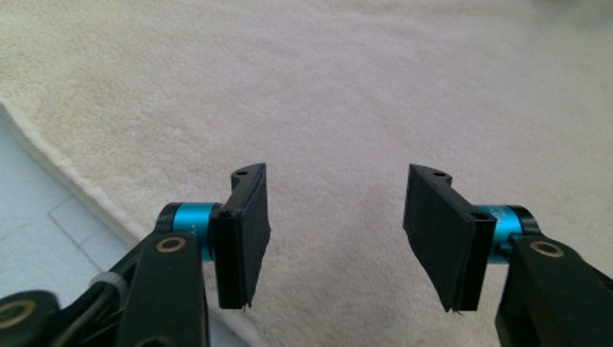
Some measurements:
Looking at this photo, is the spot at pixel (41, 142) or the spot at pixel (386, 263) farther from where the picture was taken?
the spot at pixel (41, 142)
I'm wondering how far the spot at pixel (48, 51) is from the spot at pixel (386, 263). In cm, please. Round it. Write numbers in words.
twenty-three centimetres
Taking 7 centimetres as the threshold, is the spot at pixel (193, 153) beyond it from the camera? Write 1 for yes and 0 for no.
1
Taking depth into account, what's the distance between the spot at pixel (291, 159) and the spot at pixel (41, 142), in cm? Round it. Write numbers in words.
thirteen centimetres
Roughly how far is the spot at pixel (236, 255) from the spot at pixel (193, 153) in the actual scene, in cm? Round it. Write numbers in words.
ten centimetres
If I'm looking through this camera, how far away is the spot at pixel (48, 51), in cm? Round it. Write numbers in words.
nineteen centimetres
